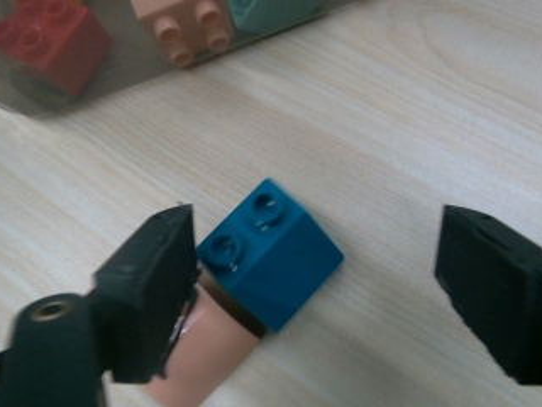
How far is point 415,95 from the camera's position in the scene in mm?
144

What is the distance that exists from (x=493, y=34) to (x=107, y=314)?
0.565ft

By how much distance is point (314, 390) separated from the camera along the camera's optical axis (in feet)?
0.381

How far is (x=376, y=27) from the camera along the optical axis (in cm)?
15.7

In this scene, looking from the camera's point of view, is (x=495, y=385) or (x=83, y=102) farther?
(x=83, y=102)

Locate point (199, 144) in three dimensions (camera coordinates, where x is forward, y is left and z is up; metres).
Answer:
(0.151, 0.029, 0.024)

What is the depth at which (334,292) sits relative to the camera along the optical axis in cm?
12.5

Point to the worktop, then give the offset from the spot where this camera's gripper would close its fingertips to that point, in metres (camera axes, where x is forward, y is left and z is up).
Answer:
[470, 111], offset (0.027, -0.064, 0.044)

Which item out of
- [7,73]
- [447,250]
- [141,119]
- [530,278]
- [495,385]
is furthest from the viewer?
[141,119]

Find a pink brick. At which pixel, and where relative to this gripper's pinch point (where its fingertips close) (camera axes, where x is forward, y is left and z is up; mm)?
(200, 356), offset (-3, 33, -37)

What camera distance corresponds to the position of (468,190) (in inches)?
5.09

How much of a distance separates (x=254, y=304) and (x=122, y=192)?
0.078m

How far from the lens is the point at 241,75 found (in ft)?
0.521

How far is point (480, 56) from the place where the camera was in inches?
5.76

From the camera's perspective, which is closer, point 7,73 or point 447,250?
point 447,250

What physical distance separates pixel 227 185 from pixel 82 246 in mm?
61

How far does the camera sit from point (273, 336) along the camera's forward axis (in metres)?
0.123

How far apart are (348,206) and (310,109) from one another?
44mm

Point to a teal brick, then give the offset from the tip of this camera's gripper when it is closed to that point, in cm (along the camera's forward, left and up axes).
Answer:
(271, 253), offset (-0.8, 1.2, -0.6)

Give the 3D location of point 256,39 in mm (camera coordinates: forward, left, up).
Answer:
(162, 6, 72)
